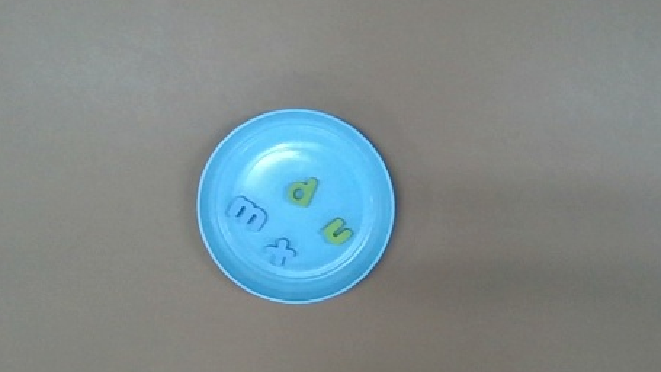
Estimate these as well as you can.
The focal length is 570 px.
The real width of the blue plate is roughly 199mm.
